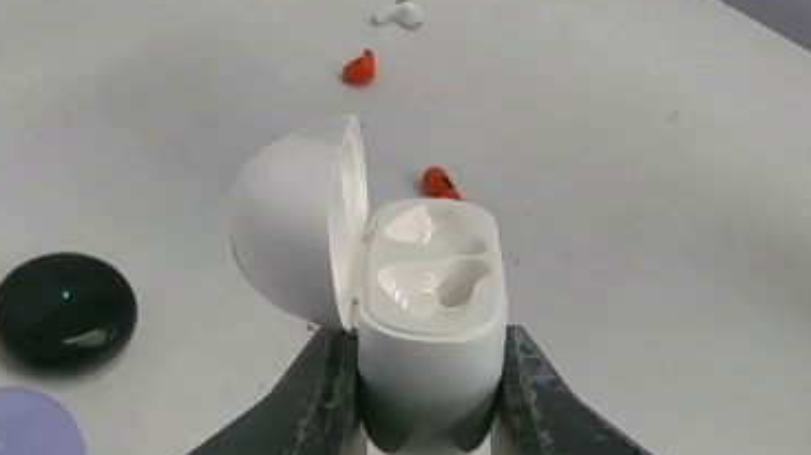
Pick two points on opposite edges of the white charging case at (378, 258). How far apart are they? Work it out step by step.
Real span ≈ 4.8 cm
Edge pixels: (283, 137), (491, 403)
Span in pixels = √((491 − 283)² + (403 − 137)²) = 338 px
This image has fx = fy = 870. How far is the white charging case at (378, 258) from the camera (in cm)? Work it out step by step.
Depth = focal length × real span ÷ span in pixels = 870 × 4.8 ÷ 338 = 12.4 cm
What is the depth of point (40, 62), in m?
0.412
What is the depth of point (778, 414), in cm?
39.8
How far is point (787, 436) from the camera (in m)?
0.391
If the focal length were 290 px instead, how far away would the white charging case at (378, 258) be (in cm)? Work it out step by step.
Depth = focal length × real span ÷ span in pixels = 290 × 4.8 ÷ 338 = 4.1 cm
